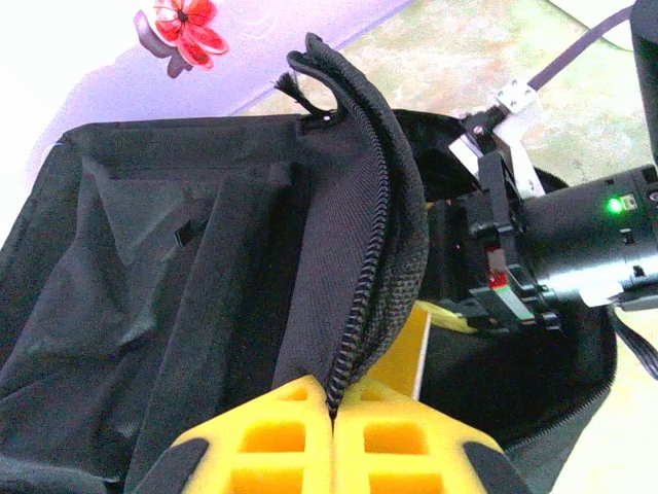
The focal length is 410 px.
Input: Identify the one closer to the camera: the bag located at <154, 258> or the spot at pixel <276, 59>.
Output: That would be the bag located at <154, 258>.
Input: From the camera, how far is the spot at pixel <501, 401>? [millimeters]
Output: About 220 mm.
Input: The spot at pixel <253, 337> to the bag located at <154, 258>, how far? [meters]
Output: Close to 0.107 m.
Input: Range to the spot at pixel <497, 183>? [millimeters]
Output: Approximately 173 mm.
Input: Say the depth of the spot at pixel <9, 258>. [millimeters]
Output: 313 mm or so.
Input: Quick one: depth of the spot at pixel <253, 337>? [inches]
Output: Close to 10.0 in.
